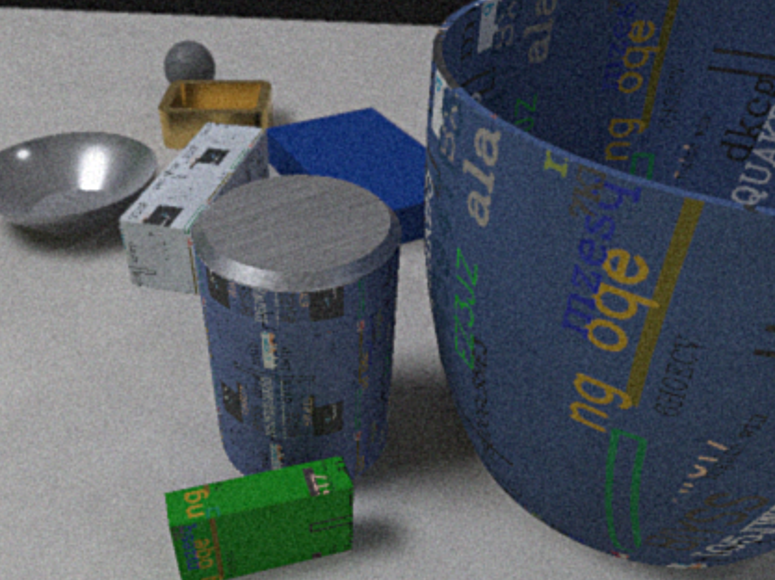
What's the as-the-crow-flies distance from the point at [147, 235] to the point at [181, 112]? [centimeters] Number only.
18
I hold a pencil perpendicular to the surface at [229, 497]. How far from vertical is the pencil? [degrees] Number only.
0
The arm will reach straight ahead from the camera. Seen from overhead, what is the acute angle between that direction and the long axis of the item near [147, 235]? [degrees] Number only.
9
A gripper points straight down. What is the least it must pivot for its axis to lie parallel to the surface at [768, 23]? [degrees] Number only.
0
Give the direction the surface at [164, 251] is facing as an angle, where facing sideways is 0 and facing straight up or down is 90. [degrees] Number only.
0
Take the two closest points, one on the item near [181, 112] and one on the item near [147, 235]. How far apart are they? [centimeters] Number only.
5
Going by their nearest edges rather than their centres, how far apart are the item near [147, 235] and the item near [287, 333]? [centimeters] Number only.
8
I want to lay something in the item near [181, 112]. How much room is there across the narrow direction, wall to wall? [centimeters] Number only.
5
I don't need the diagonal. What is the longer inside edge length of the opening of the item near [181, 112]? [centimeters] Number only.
6
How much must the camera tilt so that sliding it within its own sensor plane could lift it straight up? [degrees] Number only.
36
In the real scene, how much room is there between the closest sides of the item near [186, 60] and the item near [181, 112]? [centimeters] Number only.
2
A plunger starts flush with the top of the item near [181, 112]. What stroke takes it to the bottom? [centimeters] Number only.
2
